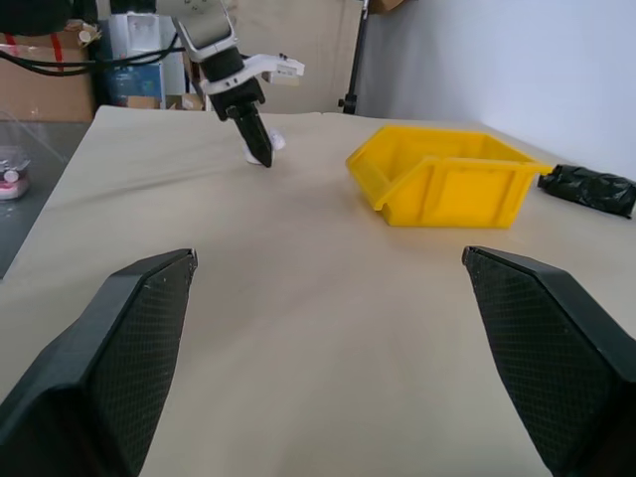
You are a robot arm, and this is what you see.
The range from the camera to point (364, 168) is 16.4 in.
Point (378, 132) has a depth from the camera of 17.2 in.
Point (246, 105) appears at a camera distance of 16.8 in.
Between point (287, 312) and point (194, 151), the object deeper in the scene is point (194, 151).
